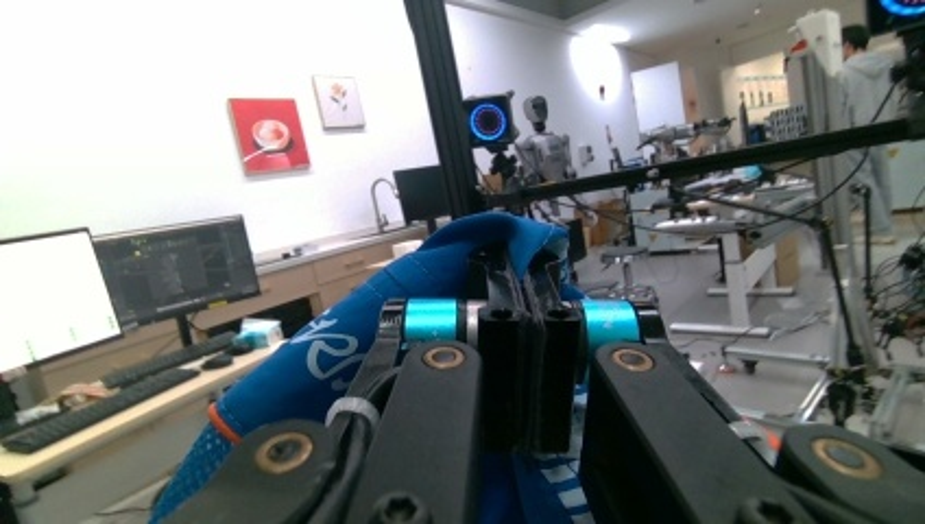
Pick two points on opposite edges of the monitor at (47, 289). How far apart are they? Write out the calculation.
Physical size ≈ 34.7 cm
Opposite edges: (35, 235), (62, 355)
Size in pixels = √((62 − 35)² + (355 − 235)²) = 123 px
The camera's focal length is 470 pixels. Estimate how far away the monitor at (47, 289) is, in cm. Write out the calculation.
Distance = focal length × physical size / size in pixels = 470 × 34.7 / 123 = 132.6 cm
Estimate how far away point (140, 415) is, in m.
1.182
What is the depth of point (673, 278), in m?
3.744
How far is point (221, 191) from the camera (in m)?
2.918
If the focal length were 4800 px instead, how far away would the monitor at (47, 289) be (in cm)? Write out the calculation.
Distance = focal length × physical size / size in pixels = 4800 × 34.7 / 123 = 1354.1 cm
